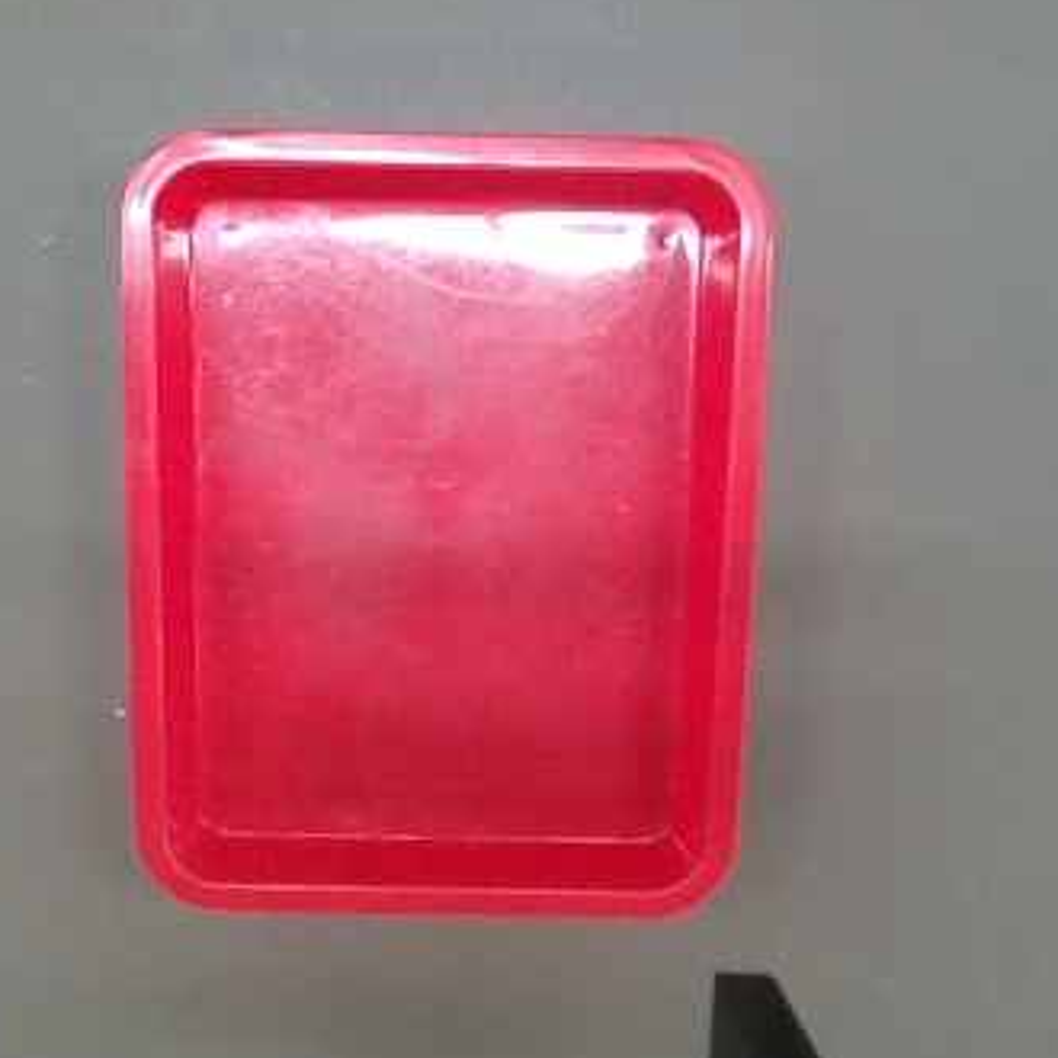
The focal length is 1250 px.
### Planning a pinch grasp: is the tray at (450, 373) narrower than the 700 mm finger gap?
yes

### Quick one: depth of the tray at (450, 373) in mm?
537

